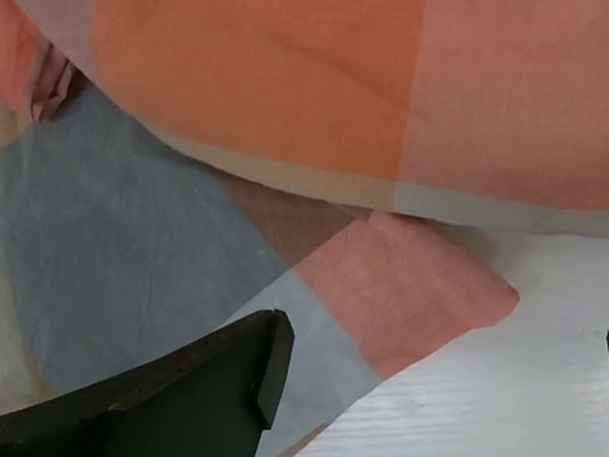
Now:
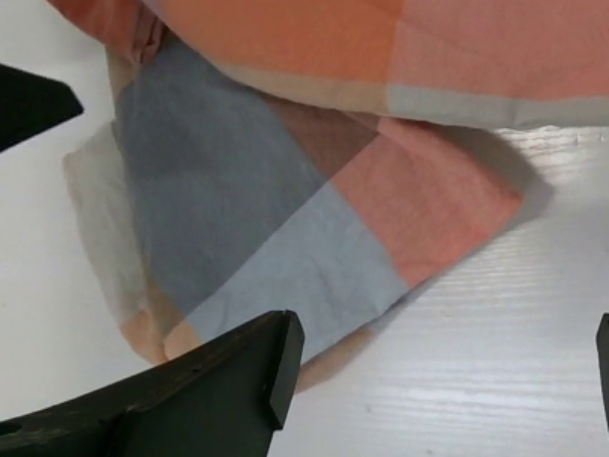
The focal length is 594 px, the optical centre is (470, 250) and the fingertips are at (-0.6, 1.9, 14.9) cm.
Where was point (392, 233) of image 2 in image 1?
[363, 322]
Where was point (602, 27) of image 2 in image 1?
out of view
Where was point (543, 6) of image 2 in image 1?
[562, 116]
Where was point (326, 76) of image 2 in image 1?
[320, 166]
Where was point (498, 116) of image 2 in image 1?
[519, 223]
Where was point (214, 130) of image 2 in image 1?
[142, 205]
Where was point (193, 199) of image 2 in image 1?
[109, 285]
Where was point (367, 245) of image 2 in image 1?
[332, 335]
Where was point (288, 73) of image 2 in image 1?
[271, 158]
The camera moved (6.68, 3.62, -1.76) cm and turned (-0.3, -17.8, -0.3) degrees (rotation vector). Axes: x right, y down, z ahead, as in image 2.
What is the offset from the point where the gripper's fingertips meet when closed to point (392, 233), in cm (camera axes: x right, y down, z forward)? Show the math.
Same point in image 1: (363, 322)
Lens distortion: small
With the camera's turn undone = (363, 322) rotated by (0.3, 17.8, 0.3) degrees = (549, 318)
Shift in x = 549 - 392 = 157 px
Pixels from centre = 549 - 470 = 79 px
Depth = (focal length × move right - pixels from centre × move ahead) / shift = (594 × 6.68 - 79 × (-1.76)) / 157 = (3967.92 - (-139.04)) / 157 = 4106.96 / 157 = 26.2 cm
Right of the camera = (x - centre x) × depth / focal length = (392 - 470) × 26.2 / 594 = -3.4 cm
Down from the camera = (y - centre y) × depth / focal length = (233 - 250) × 26.2 / 594 = -0.7 cm
From the fingertips = (right, down, depth) - fingertips = (-3.4, -0.7, 26.2) - (-0.6, 1.9, 14.9) = (-2.8, -2.6, 11.3) cm
Would closing now pinch that exact spot? no
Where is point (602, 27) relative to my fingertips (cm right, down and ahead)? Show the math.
Same point in image 1: out of view, so can't triangulate
Depth ≈ 19.8 cm
Right of the camera = (x - centre x) × depth / focal length = (602 - 470) × 19.8 / 594 = 4.4 cm
Down from the camera = (y - centre y) × depth / focal length = (27 - 250) × 19.8 / 594 = -7.4 cm
From the fingertips = (right, down, depth) - fingertips = (4.4, -7.4, 19.8) - (-0.6, 1.9, 14.9) = (5.0, -9.3, 4.9) cm
Would closing now pinch that exact spot? no
